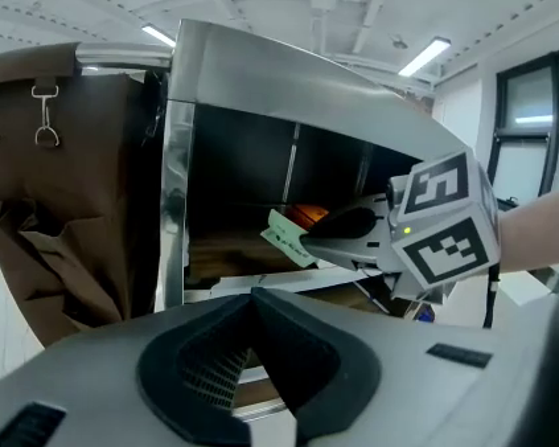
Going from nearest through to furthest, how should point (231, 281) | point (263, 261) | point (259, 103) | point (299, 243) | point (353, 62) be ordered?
point (259, 103)
point (299, 243)
point (231, 281)
point (263, 261)
point (353, 62)

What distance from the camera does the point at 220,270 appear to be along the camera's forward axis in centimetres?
30.8

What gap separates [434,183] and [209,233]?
392mm

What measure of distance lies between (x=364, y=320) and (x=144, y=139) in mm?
277

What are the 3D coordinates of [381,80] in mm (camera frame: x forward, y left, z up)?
(2892, -1917, 2468)

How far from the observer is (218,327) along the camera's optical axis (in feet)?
0.267

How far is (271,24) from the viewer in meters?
2.128

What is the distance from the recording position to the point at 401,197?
17.4cm

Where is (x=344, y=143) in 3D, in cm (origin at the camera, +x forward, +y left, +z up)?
(75.8, -26.8, 31.5)

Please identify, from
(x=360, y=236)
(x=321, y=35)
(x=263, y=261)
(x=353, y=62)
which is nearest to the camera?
(x=360, y=236)

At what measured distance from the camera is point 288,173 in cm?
70.6

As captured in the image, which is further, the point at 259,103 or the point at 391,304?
the point at 391,304

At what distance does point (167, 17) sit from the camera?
69.66 inches

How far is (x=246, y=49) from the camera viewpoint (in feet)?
0.462

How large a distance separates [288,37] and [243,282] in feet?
12.379

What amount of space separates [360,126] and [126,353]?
0.282 metres

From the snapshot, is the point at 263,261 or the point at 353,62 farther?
the point at 353,62

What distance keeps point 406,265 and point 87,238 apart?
30.0 cm

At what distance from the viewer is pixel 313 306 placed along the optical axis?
0.095m

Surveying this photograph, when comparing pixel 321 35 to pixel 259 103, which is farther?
pixel 321 35

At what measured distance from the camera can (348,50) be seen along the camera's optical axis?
99.75 inches

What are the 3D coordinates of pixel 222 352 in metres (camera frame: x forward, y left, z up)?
(0.086, 0.025, -0.063)

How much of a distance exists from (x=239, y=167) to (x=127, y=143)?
18.93 inches
